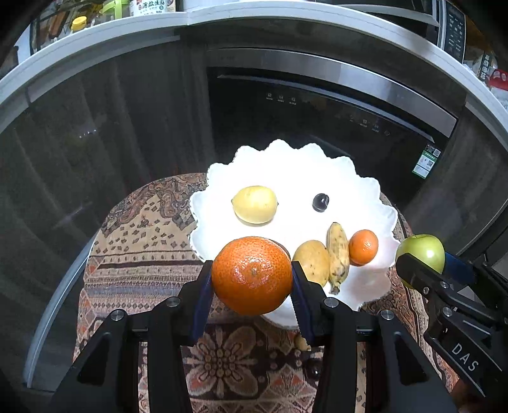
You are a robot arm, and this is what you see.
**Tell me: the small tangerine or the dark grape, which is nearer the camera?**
the small tangerine

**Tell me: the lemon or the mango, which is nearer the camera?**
the mango

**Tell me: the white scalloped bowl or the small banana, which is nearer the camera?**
the small banana

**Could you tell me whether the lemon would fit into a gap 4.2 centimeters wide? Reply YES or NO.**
NO

